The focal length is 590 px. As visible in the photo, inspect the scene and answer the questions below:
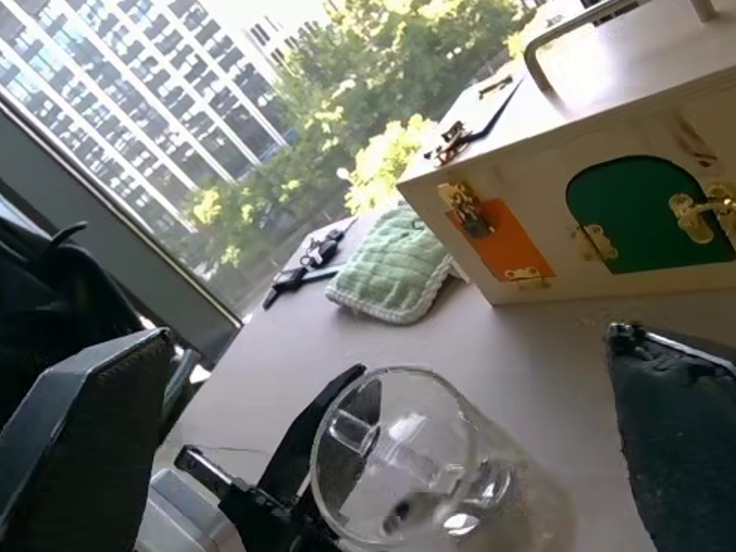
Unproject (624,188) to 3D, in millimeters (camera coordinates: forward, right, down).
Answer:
(312, 131, -44)

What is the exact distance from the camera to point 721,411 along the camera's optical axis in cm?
7.1

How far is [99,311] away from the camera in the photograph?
2.738 ft

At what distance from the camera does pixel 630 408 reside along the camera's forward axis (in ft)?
0.302

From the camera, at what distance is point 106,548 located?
68 millimetres

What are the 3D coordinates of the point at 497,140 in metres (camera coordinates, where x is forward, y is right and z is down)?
(0.345, 0.074, -0.076)

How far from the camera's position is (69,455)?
0.062 m

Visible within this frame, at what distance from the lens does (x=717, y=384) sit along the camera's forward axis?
7.3 centimetres

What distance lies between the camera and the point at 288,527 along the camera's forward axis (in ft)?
0.751

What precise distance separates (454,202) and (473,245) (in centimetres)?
4.3

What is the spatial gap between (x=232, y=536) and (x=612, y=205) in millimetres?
251

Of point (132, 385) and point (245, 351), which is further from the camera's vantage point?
point (245, 351)

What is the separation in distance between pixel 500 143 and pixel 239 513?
0.781 ft

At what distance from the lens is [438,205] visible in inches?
15.74

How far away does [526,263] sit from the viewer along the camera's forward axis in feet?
1.299

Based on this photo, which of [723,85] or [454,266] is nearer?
[723,85]

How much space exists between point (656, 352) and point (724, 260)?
0.264m

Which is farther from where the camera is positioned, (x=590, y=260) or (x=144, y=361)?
(x=590, y=260)

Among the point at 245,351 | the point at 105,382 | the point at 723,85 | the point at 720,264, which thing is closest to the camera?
the point at 105,382

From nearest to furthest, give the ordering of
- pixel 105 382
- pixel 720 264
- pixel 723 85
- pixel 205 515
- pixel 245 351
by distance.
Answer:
pixel 105 382, pixel 205 515, pixel 723 85, pixel 720 264, pixel 245 351

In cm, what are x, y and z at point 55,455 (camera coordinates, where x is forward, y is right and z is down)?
(6.0, -3.3, 1.9)

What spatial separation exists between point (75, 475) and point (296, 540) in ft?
0.605

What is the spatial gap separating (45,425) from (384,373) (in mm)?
190
